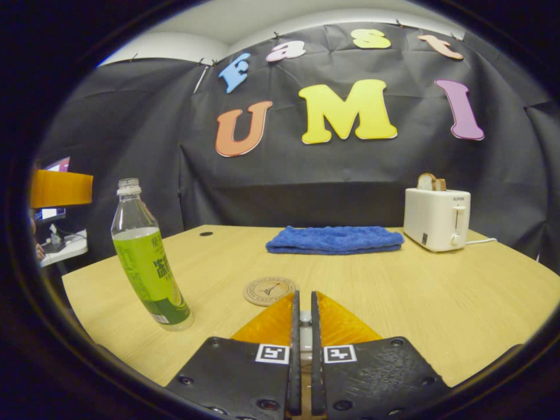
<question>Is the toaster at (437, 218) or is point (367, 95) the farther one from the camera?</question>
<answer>point (367, 95)</answer>
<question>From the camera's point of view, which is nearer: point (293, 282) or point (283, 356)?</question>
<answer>point (283, 356)</answer>
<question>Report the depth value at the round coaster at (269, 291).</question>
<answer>27.0 cm</answer>
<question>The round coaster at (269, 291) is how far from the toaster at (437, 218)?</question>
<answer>38.5 cm</answer>
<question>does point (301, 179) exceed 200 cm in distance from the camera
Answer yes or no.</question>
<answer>no</answer>
